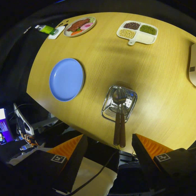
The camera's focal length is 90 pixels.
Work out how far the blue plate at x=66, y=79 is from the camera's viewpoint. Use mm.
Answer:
384 mm
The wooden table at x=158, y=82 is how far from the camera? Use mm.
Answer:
250 mm
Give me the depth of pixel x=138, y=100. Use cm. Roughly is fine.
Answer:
28 cm
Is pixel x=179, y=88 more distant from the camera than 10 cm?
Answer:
Yep
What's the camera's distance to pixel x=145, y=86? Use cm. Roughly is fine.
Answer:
27 cm
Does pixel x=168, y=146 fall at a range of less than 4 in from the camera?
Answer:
Nope
